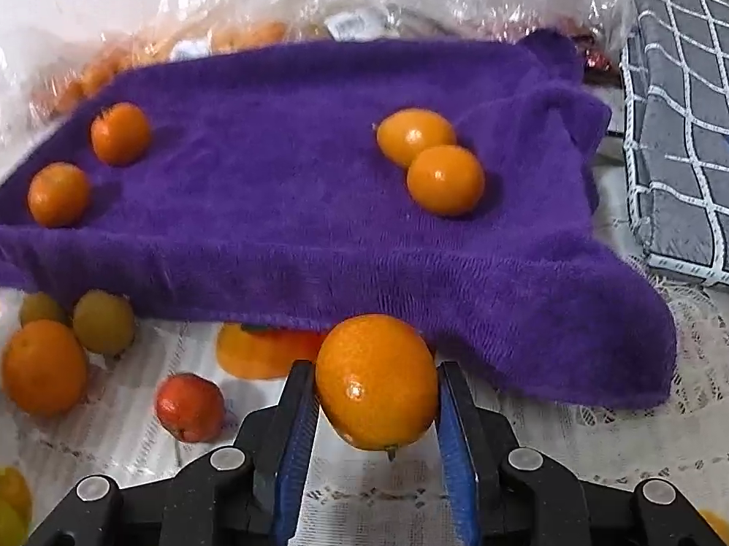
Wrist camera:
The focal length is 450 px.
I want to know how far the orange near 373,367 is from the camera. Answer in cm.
10.4 centimeters
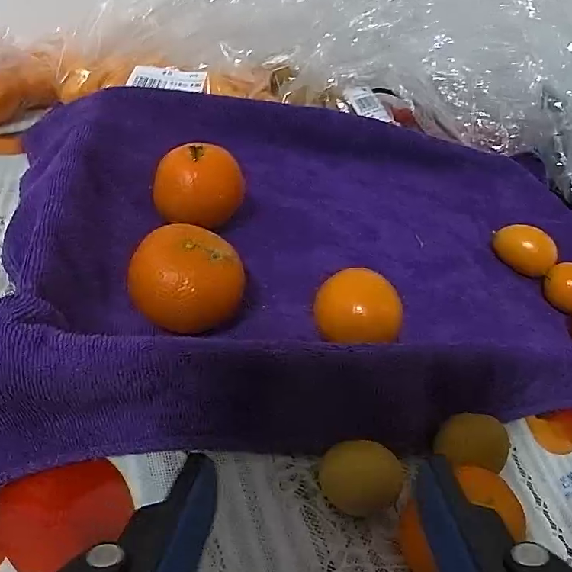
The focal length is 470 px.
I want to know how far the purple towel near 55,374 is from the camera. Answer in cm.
10.6 centimeters
